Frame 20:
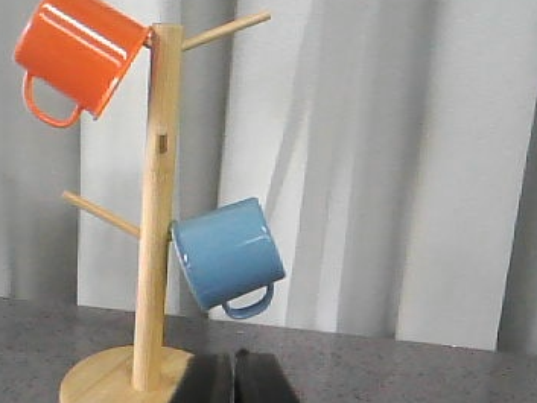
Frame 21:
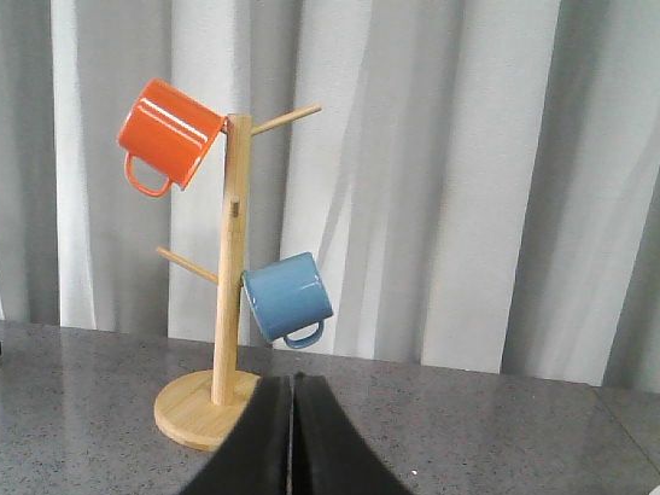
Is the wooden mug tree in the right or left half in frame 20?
Left.

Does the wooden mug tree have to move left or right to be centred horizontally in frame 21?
Right.

